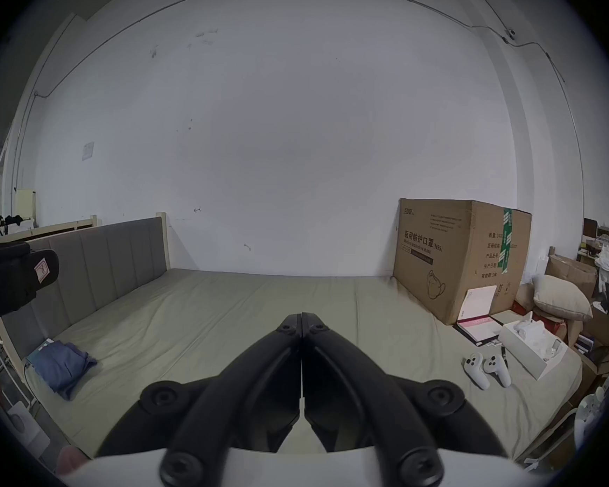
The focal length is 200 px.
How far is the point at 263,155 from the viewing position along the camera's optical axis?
3.480 feet

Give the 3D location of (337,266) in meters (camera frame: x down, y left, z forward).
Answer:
(0.141, -0.201, 1.204)

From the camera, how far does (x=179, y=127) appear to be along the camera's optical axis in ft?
3.268

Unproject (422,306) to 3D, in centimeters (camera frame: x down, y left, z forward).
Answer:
(29.8, -54.8, 78.9)

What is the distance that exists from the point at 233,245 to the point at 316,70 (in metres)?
1.243

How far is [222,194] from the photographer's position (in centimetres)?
110.2

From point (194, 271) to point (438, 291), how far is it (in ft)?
4.442

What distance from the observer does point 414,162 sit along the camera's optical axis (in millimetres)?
1072

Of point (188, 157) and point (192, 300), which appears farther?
point (188, 157)

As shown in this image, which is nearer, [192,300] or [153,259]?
[192,300]

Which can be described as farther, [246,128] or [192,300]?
[246,128]

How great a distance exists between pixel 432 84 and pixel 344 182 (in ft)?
3.489

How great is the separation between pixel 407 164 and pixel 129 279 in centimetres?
172.7

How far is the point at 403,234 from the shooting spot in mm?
1102

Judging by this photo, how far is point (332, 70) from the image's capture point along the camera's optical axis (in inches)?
36.90

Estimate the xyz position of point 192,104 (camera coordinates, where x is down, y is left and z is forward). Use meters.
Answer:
(-0.923, 0.744, 0.964)

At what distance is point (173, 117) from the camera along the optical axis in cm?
97.6

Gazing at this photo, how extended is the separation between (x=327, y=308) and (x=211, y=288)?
1.927ft

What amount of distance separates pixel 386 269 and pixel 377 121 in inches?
36.92

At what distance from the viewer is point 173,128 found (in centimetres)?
99.5

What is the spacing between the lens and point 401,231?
111.9 centimetres
